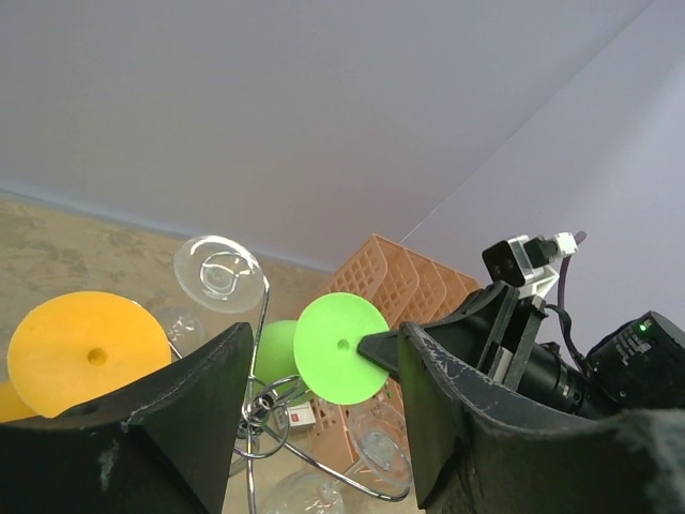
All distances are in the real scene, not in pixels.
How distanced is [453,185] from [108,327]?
0.91 m

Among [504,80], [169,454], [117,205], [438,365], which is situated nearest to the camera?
[169,454]

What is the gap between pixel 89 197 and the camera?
27.49 inches

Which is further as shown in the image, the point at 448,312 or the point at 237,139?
the point at 448,312

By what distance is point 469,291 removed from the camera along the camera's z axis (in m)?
0.88

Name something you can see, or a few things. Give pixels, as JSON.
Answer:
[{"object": "clear glass", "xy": [216, 273]}]

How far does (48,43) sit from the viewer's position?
51.9 centimetres

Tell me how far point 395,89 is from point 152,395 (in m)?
0.75

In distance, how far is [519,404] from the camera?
0.255 ft

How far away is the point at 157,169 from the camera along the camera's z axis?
0.71 meters

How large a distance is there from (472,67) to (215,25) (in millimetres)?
459

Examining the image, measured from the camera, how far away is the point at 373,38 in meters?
0.66

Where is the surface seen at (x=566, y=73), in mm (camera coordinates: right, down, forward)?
(455, -390, 857)

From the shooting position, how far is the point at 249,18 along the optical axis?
0.58 m

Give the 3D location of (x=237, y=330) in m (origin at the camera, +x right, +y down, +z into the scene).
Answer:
(-0.035, 0.022, 0.132)

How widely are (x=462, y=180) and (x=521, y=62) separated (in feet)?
0.96

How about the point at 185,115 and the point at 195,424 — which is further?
the point at 185,115

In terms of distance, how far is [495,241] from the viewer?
93.3cm
